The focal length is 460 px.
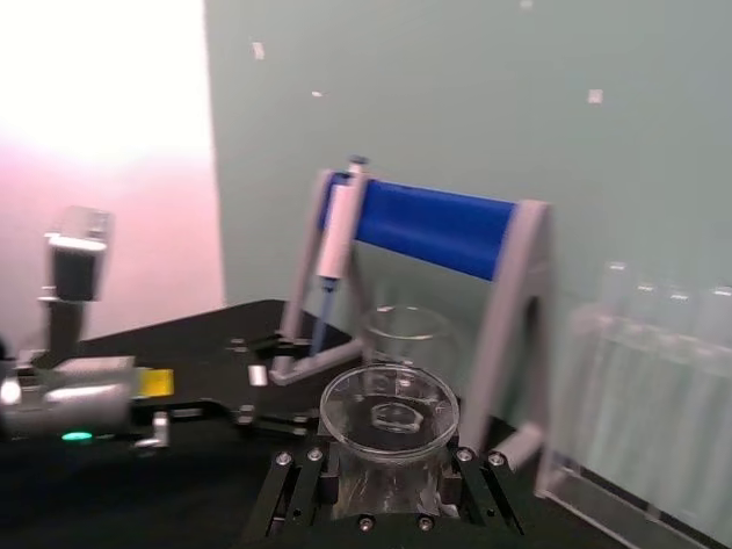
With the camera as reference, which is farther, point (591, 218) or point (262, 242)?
point (262, 242)

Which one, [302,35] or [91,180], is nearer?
[302,35]

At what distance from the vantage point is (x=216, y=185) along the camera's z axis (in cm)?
104.1

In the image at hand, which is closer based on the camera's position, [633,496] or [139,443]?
[139,443]

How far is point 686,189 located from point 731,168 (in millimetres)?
31

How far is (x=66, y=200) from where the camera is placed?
0.877m

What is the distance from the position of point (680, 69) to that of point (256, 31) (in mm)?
678

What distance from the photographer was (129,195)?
0.940 meters

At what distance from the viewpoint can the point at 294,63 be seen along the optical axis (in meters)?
0.732

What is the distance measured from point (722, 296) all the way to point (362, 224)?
327 mm

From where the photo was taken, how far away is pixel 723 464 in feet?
1.231

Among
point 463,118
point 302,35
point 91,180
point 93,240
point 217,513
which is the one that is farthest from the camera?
point 91,180

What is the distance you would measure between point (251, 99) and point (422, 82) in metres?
0.431

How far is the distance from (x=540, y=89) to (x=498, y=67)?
0.055m

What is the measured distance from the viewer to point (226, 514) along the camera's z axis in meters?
0.393

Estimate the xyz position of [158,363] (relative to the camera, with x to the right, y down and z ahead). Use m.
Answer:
(-0.165, 0.071, 0.361)

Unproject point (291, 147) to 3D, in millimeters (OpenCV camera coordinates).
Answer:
(-127, -217, 783)

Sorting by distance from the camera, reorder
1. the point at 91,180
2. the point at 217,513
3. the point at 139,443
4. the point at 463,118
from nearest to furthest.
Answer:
the point at 139,443 → the point at 217,513 → the point at 463,118 → the point at 91,180

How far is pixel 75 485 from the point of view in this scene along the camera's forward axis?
0.417 metres

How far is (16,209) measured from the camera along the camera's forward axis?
0.838 metres

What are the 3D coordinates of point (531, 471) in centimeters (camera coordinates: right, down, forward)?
(16.6, 19.8, 45.5)

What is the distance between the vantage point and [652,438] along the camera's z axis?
0.413 m

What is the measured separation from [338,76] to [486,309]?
1.293 ft
